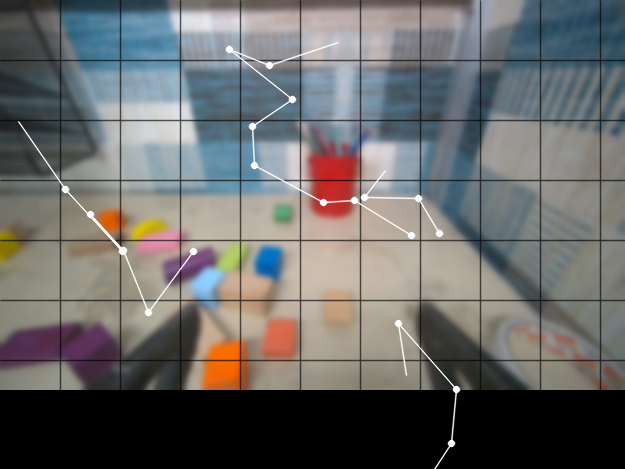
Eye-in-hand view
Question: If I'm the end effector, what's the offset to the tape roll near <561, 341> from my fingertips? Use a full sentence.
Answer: To touch the tape roll near <561, 341>, the robot must shift its gripper 9.6 inches right, 5.0 inches down and 2.7 inches forward.

